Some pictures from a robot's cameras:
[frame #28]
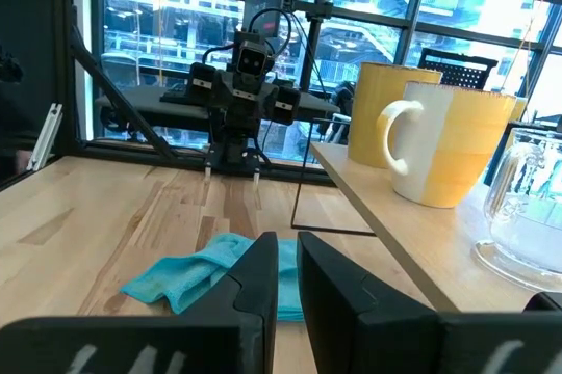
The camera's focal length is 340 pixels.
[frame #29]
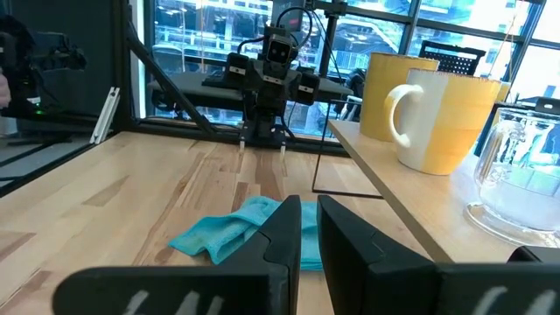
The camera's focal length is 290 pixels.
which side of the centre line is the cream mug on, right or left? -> Right.
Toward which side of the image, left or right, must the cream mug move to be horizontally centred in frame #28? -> Left.
